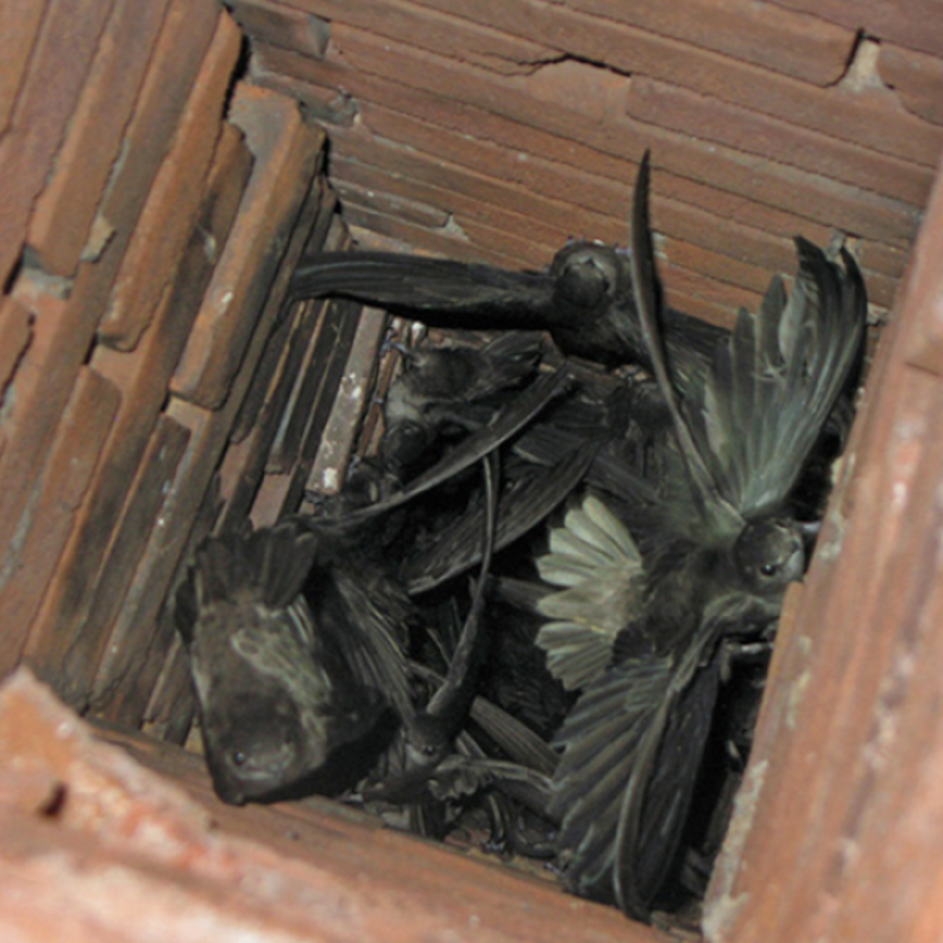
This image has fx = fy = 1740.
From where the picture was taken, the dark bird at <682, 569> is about 0.681 meters away.
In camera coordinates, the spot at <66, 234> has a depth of 0.636 meters.
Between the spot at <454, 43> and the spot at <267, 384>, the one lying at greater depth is the spot at <267, 384>.
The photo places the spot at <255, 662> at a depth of 0.655 meters.
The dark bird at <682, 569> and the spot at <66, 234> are 0.265 meters apart.
